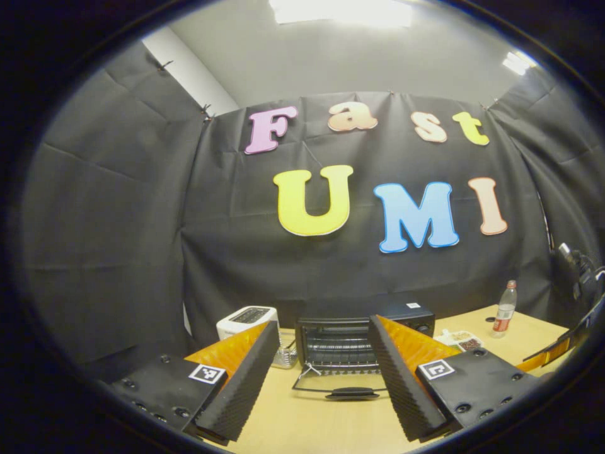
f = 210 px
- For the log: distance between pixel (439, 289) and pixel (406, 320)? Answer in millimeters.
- approx 412 millimeters
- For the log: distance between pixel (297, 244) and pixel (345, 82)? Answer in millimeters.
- approx 2547 millimeters
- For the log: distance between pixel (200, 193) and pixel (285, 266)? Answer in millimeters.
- approx 624 millimeters
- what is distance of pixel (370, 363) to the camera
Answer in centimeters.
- 41.8 centimeters or so.
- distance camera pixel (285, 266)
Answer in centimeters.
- Its depth is about 82.1 centimeters.
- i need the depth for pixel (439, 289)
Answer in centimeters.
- 65.9 centimeters from the camera.
